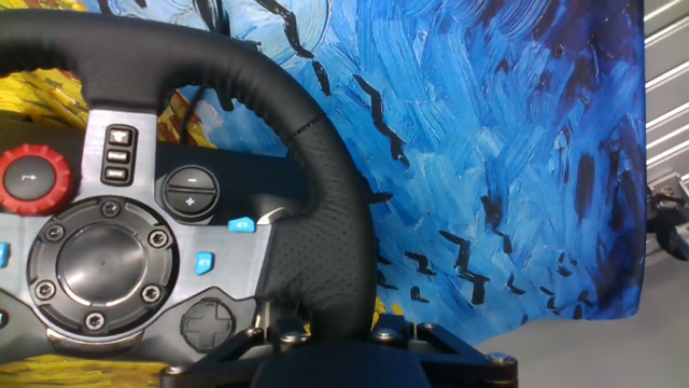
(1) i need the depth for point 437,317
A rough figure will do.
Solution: Around 0.53 m.
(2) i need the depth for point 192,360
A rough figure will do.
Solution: Around 0.24 m.
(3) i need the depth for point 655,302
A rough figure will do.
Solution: Around 0.60 m.
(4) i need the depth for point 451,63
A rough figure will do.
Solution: Around 0.37 m.
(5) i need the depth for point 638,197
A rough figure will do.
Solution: Around 0.43 m.
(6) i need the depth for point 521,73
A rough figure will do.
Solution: Around 0.38 m.
